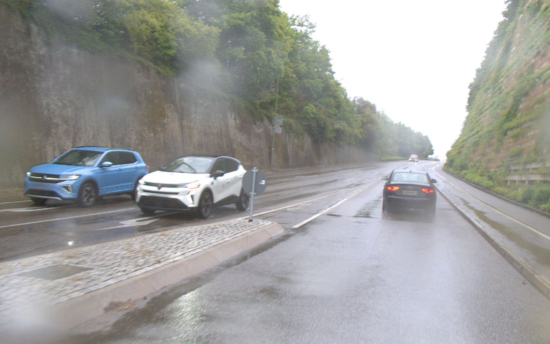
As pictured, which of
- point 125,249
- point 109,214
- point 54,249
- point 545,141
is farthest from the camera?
point 545,141

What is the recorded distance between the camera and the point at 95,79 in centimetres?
2198

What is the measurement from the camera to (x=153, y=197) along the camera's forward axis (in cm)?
1373

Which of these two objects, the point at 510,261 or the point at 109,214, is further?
the point at 109,214

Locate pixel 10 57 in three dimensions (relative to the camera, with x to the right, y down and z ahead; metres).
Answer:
(-8.40, -3.47, 17.78)

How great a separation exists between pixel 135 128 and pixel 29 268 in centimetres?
1808

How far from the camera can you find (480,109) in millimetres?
56787

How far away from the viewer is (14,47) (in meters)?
18.1

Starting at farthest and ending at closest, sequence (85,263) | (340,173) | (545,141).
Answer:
(340,173), (545,141), (85,263)

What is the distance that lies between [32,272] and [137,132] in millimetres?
18419

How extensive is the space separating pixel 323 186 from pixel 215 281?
2149 cm

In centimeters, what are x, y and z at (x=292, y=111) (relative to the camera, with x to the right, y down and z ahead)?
(161, -526, 5011)

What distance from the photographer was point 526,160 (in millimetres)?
28448

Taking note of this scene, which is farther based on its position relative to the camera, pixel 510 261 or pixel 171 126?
pixel 171 126

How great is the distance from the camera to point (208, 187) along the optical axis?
1408 cm

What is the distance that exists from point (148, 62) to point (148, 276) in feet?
68.0

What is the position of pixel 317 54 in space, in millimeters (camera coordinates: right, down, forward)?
(4202, -11034, 53995)

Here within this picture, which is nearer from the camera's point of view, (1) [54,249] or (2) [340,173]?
(1) [54,249]

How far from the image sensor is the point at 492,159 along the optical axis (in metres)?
39.6

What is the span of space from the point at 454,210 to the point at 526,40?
95.8ft

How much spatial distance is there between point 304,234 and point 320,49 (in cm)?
4619

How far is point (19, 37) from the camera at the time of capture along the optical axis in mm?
18317

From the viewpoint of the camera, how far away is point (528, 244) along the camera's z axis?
35.4 feet
